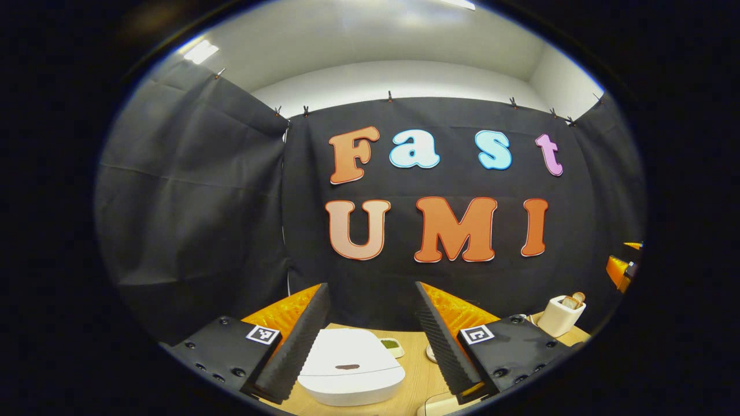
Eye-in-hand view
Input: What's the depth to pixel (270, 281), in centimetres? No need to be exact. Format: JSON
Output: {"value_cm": 81}
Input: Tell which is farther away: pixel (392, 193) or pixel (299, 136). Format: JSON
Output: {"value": "pixel (299, 136)"}
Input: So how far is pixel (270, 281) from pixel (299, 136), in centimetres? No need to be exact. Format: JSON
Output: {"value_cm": 101}
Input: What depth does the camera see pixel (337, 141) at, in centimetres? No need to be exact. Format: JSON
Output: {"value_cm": 96}
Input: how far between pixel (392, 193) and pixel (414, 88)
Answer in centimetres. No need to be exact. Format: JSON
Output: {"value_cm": 96}
